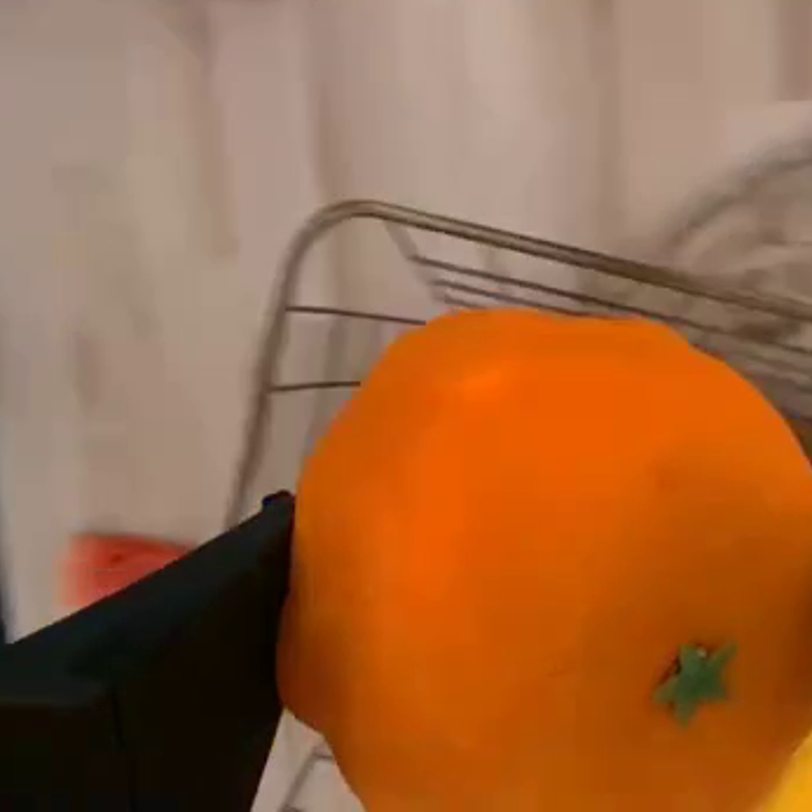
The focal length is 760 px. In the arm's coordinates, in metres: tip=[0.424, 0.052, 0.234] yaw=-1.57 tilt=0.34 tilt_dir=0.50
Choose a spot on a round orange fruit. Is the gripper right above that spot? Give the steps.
Round orange fruit: pixel (558, 553)
Going straight down, the gripper lands at: (571, 521)
Gap right in the picture ≈ 0.001 m
Gap up in the picture ≈ 0.004 m
Picture right, in the arm's axes = (cos(yaw), sin(yaw)) = (cos(-1.57), sin(-1.57)) = (0.001, -1.000)
Picture up, in the arm's axes = (-sin(yaw), cos(yaw)) = (1.000, 0.001)
Move = gap right × picture right + gap up × picture up = 0.001 × (0.001, -1.000) + 0.004 × (1.000, 0.001) = (0.004, -0.001) m
Target = tip + move = (0.424, 0.052) + (0.004, -0.001) = (0.428, 0.051) m
Distance to move = √(0.004² + (-0.001)²) = 0.004 m
Lined up (within 0.02 m)? 0.004 < 0.02, so yes
